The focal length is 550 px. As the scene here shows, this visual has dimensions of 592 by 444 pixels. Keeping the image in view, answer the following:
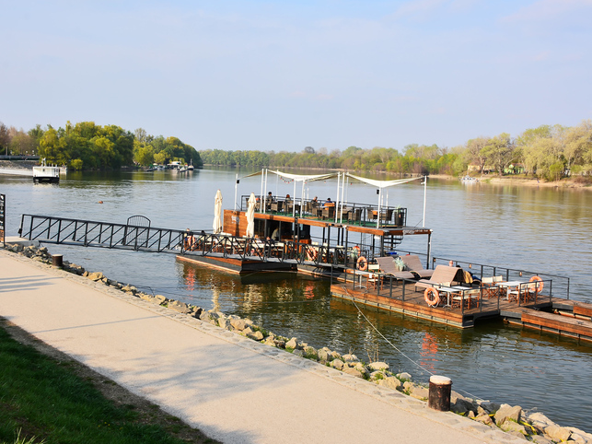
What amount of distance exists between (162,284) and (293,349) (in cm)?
1508

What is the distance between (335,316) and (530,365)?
757cm

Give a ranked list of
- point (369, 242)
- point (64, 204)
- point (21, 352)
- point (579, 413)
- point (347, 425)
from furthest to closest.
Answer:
point (64, 204) → point (369, 242) → point (579, 413) → point (21, 352) → point (347, 425)

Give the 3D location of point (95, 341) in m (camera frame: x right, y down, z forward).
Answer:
(-4.31, 2.56, 11.63)

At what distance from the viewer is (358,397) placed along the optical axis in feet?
30.8

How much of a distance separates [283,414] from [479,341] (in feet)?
41.7

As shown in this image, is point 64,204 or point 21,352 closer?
point 21,352

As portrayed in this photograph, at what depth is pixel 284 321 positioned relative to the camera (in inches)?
829

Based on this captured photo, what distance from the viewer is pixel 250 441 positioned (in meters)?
7.40

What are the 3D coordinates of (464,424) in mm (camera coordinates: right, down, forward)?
(2631, 3160, 8540)

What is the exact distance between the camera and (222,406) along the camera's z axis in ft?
28.0

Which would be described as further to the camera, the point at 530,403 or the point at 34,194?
the point at 34,194

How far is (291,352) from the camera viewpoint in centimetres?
1292

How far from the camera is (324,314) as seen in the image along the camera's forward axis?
2222 cm

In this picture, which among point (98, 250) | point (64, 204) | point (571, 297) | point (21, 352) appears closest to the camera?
point (21, 352)

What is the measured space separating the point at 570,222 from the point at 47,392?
207 ft

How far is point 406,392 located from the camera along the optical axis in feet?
35.4

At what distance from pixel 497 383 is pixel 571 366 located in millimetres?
3364

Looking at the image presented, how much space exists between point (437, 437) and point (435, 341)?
37.3 feet

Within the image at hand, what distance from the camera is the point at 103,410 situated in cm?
783

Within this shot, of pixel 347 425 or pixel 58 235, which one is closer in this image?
pixel 347 425

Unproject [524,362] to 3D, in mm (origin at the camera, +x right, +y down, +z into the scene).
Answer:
(7198, 4432, 17284)

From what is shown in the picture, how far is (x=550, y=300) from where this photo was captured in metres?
22.7
